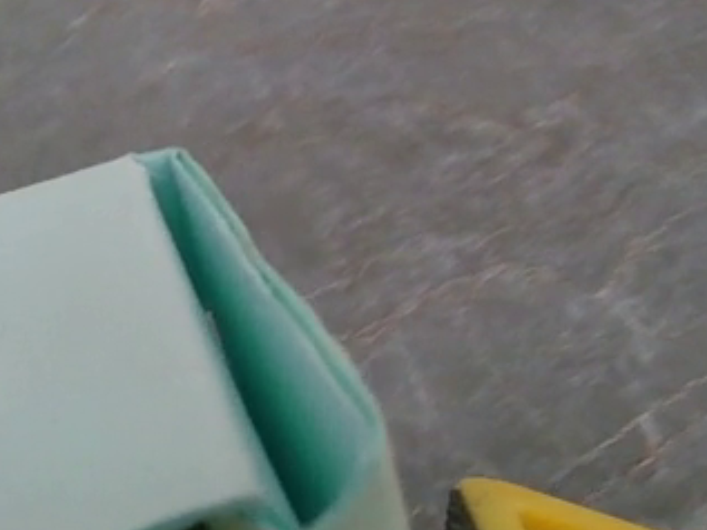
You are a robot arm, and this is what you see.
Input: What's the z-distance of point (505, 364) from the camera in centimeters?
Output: Seen from the camera, point (505, 364) lies at a depth of 26.4 cm.
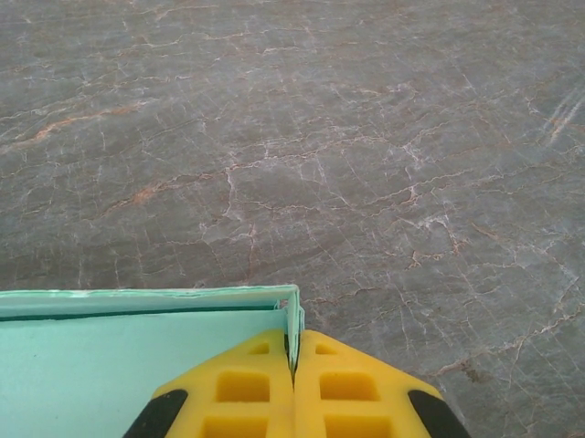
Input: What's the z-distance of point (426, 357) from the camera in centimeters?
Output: Seen from the camera, point (426, 357) lies at a depth of 19.9 cm.
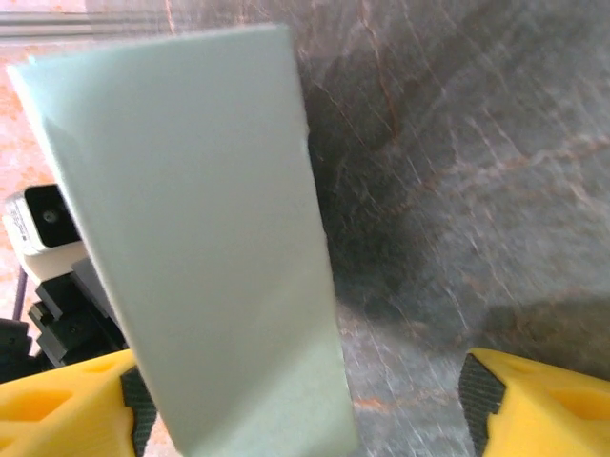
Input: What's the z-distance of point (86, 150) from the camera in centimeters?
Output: Seen from the camera, point (86, 150) lies at a depth of 5.4 cm.
